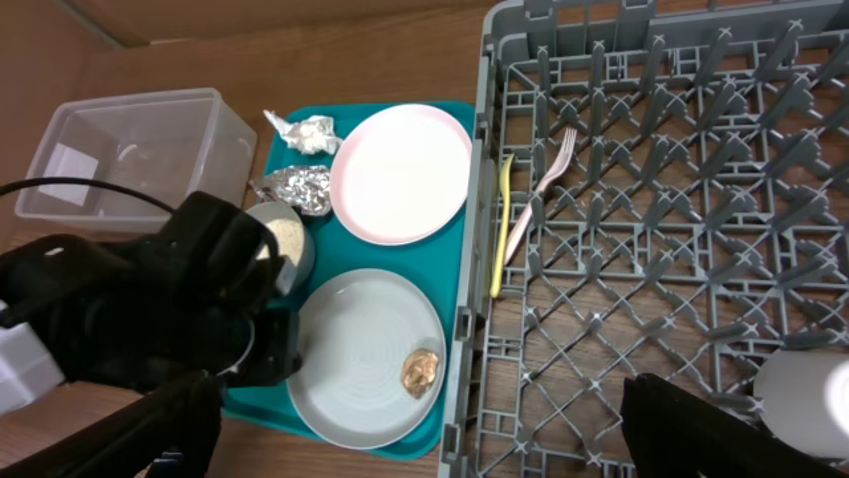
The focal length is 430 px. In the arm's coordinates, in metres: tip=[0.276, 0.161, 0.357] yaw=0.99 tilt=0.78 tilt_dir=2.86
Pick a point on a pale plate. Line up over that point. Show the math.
Pale plate: pixel (369, 319)
Where the gripper would land: (524, 380)
Error right in the image ~ -0.169 m
Error up in the image ~ 0.065 m
Image right, in the arm's axes = (cos(yaw), sin(yaw)) = (cos(0.99), sin(0.99)) = (0.549, 0.836)
Image up, in the arm's axes = (-sin(yaw), cos(yaw)) = (-0.836, 0.549)
Move = error right * image right + error up * image up = -0.169 * (0.549, 0.836) + 0.065 * (-0.836, 0.549) = (-0.147, -0.106) m
New position = tip + move = (0.276, 0.161) + (-0.147, -0.106) = (0.129, 0.055) m
Distance to move = sqrt((-0.147)**2 + (-0.106)**2) = 0.181 m
Lined up already (within 0.02 m)? 0.181 >= 0.02, so no
